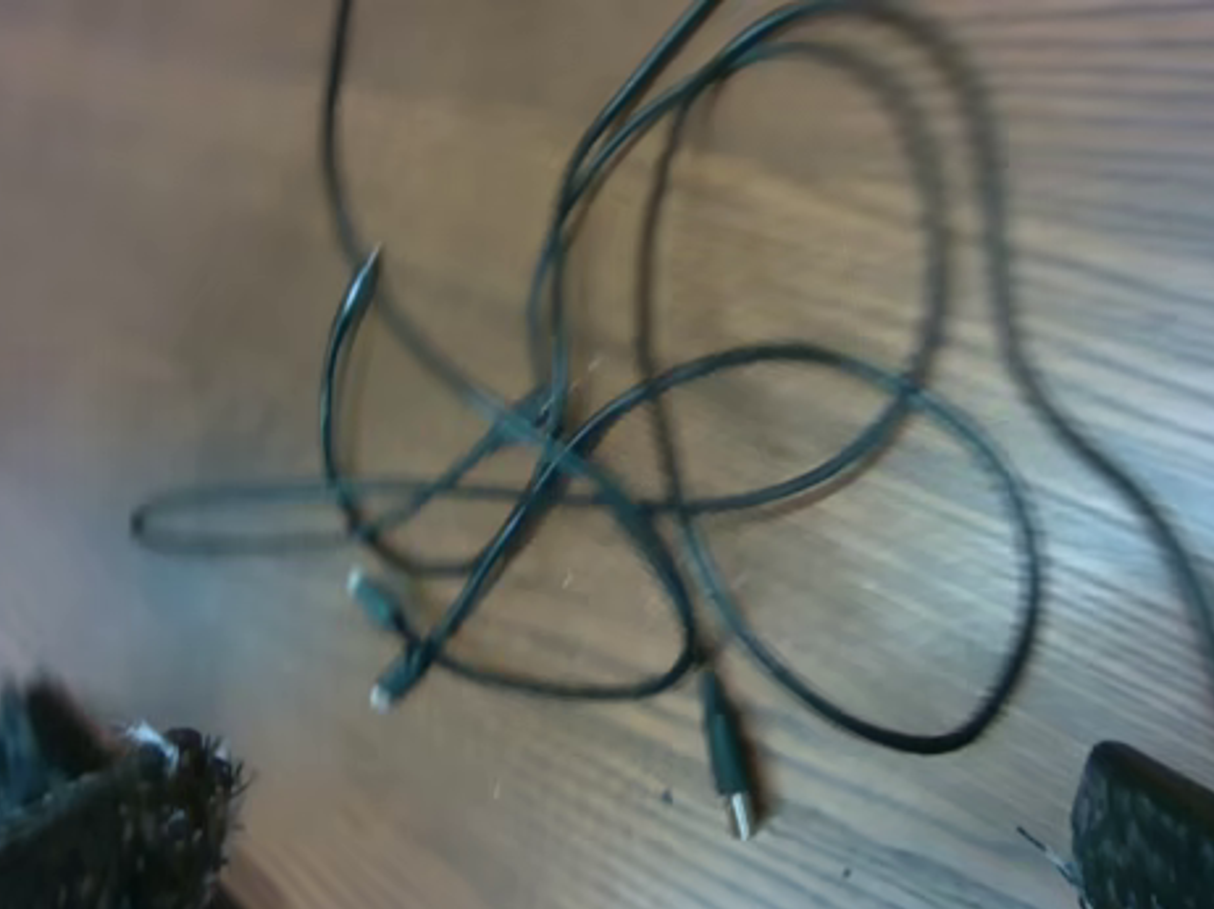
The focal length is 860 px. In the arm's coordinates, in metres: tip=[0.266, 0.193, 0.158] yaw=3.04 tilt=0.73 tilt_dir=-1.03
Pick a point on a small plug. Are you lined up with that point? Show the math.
Small plug: at (729, 757)
Where the gripper would land if lowered straight down: (953, 664)
Error right in the image: about -0.066 m
Error up in the image: about -0.030 m
Image right, in the arm's axes = (cos(yaw), sin(yaw)) = (cos(3.04), sin(3.04)) = (-0.995, 0.101)
Image up, in the arm's axes = (-sin(yaw), cos(yaw)) = (-0.101, -0.995)
Move = error right * image right + error up * image up = -0.066 * (-0.995, 0.101) + (-0.030) * (-0.101, -0.995) = (0.069, 0.023) m
Goal = tip + move = (0.266, 0.193) + (0.069, 0.023) = (0.335, 0.216) m
Distance to move = sqrt(0.069^2 + 0.023^2) = 0.073 m
Lined up (within 0.02 m)? 0.073 >= 0.02, so no
